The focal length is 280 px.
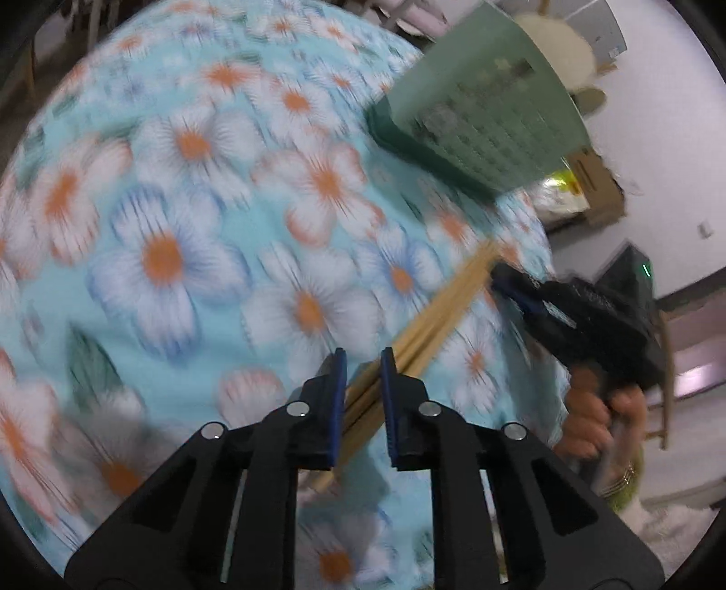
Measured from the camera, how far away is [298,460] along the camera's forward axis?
0.202 feet

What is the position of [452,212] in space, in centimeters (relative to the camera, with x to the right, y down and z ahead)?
(7.0, -6.0, 20.8)

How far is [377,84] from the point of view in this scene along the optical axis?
213mm

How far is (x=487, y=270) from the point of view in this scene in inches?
8.25

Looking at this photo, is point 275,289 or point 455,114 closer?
point 275,289

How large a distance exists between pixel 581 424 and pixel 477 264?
6.08 inches

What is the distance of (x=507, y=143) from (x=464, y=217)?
0.245 feet

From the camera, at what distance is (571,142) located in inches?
6.30

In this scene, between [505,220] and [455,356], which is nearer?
[455,356]

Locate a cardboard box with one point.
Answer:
[594, 181]

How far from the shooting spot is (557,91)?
4.60 inches

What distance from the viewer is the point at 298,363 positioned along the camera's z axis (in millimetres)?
107

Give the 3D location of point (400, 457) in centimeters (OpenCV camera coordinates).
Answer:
(1.0, 4.5, 6.4)

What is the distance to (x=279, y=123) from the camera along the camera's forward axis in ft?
0.424

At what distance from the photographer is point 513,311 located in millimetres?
222

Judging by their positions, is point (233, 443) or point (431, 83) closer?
point (233, 443)

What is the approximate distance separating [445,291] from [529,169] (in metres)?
0.161

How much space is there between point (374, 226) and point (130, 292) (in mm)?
125

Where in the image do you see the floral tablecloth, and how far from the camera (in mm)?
(182, 227), 92 mm
